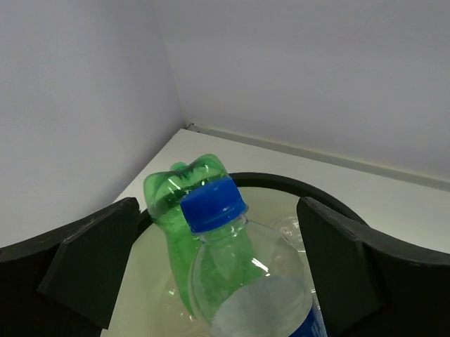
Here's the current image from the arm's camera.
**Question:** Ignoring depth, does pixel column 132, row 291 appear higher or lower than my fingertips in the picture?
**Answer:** lower

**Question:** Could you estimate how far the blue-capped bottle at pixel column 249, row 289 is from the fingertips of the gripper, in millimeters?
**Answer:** 47 mm

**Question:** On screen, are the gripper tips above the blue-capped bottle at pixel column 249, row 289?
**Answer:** yes

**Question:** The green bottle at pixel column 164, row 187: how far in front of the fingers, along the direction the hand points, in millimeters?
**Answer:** 21 mm

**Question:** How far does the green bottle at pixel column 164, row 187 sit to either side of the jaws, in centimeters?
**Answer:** left by 3.3 cm

